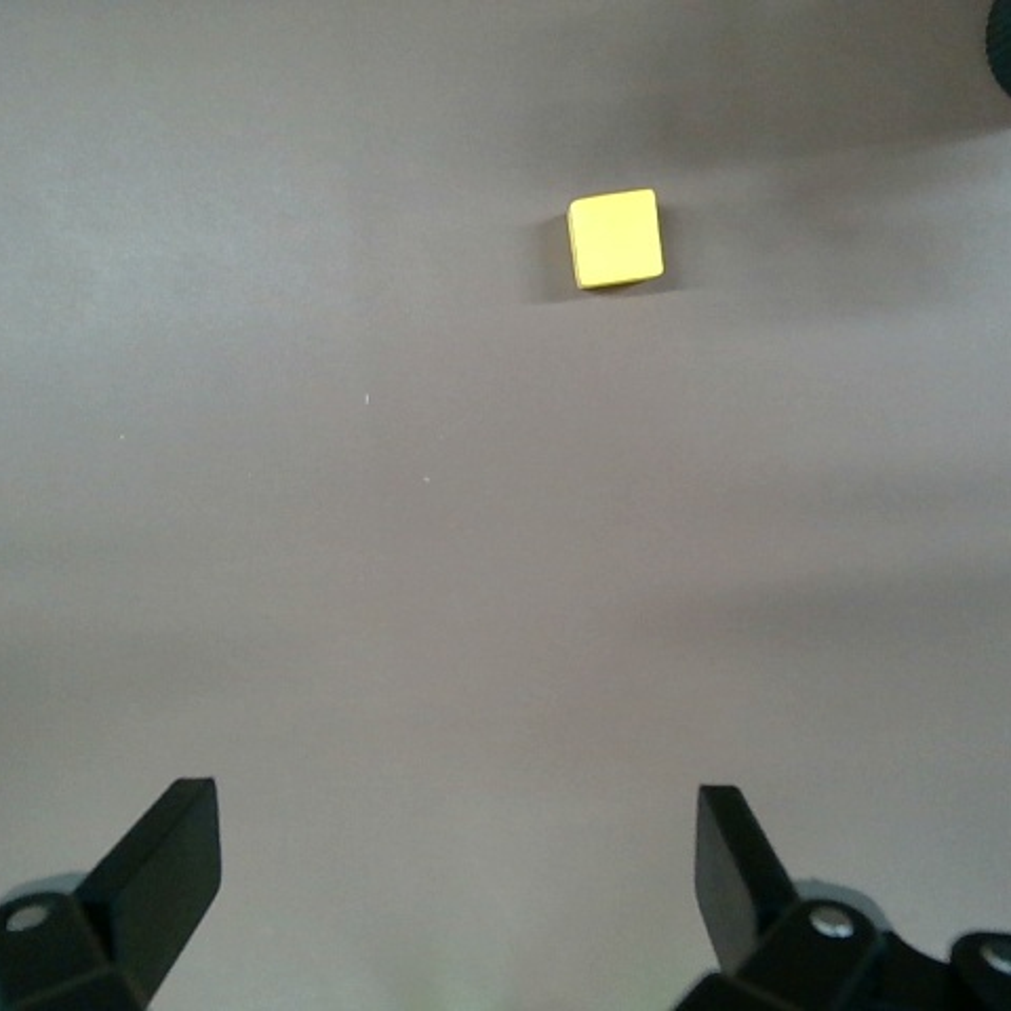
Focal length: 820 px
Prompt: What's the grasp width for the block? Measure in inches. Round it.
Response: 2

